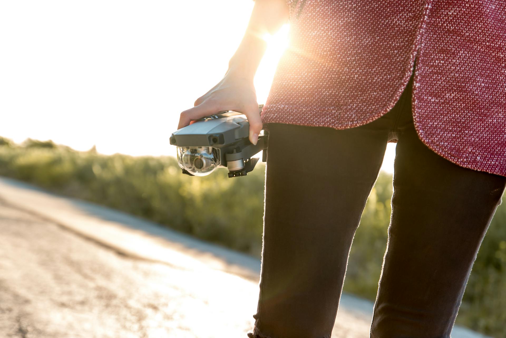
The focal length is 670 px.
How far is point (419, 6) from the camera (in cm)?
72.5
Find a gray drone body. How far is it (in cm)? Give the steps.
Position in the image: (217, 145)
Edges: (171, 143), (266, 142)
Size in pixels = √((266 - 171)² + (143 - 142)²) = 95 px
Real size ≈ 11.5 cm
Distance = focal length × real size / size in pixels = 670 × 11.5 / 95 = 81.1 cm
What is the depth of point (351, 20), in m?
0.756
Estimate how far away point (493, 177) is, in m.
0.750
